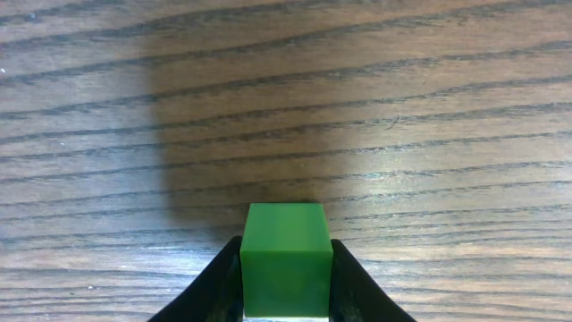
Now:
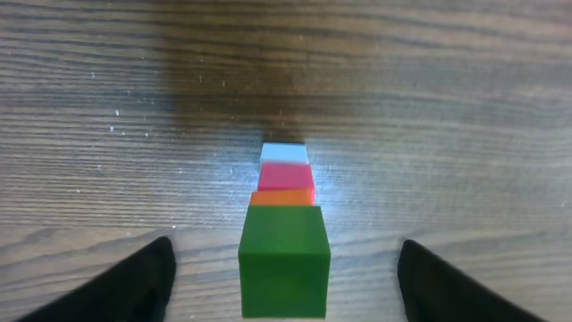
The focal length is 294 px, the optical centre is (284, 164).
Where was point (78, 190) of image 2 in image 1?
out of view
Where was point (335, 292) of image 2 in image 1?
out of view
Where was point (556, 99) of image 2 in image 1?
out of view
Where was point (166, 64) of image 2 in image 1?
out of view
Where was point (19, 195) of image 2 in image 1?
out of view
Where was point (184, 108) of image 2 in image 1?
out of view
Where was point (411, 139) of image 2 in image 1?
out of view
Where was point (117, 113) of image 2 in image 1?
out of view
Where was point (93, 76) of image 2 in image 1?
out of view
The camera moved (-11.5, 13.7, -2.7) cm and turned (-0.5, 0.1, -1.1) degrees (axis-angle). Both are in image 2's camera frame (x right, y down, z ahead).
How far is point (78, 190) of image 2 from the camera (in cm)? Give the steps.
Same point in image 1: out of view, so can't triangulate
Estimated depth ≈ 18.8 cm
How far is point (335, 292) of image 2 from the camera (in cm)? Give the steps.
Same point in image 1: out of view, so can't triangulate
Estimated depth ≈ 22.0 cm
